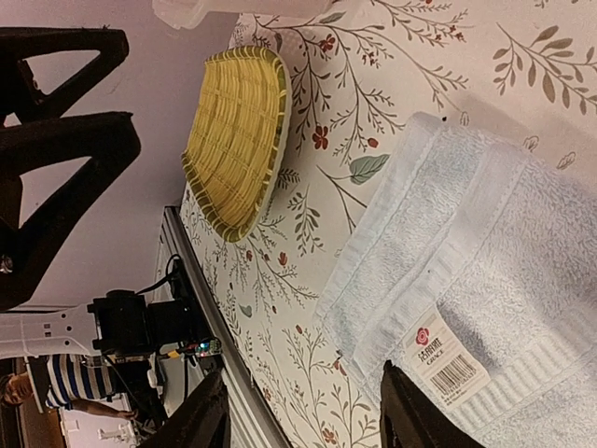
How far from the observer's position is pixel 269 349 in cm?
28.8

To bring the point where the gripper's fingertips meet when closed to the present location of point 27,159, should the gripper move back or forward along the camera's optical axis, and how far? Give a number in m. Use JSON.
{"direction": "back", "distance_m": 0.031}

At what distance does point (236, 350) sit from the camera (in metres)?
0.34

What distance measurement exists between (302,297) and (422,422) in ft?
0.62

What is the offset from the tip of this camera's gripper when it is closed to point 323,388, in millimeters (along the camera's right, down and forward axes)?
(17, 80, 135)

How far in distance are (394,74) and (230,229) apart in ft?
0.58

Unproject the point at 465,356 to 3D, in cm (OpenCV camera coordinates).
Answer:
(7.9, 6.4, 12.9)

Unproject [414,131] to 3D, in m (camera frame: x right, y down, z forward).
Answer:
(0.054, -0.042, 0.139)

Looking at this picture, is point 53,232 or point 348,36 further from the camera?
point 348,36

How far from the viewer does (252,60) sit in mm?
247

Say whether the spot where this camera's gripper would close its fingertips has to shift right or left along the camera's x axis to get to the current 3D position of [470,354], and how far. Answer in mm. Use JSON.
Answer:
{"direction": "right", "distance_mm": 79}

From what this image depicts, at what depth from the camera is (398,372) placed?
84 mm

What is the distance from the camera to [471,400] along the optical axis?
125 millimetres

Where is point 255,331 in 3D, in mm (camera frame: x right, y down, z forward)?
(-45, 111, 306)

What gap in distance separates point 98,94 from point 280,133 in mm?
332

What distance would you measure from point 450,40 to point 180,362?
612 millimetres

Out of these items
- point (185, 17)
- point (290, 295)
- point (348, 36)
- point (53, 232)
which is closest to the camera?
point (53, 232)

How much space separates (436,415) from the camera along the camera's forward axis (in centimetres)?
6.2

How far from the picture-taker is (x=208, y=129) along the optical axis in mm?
341

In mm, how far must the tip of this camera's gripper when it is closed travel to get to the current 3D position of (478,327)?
89

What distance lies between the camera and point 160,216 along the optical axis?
0.56m

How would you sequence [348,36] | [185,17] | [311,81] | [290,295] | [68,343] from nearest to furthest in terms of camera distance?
[185,17], [348,36], [311,81], [290,295], [68,343]

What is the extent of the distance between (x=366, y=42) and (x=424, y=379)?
208 millimetres

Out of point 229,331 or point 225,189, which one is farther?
point 229,331

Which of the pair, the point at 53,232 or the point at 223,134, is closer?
the point at 53,232

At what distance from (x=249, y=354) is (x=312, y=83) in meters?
0.27

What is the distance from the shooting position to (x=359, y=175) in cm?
19.9
